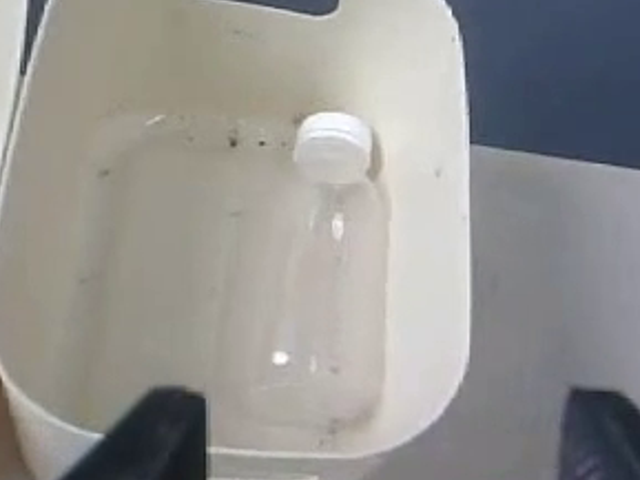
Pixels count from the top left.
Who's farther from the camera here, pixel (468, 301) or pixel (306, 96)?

Pixel (306, 96)

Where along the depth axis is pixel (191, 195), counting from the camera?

581 mm

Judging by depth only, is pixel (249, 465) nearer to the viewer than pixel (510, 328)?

Yes

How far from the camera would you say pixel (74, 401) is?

520 mm

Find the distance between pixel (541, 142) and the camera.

1136 mm

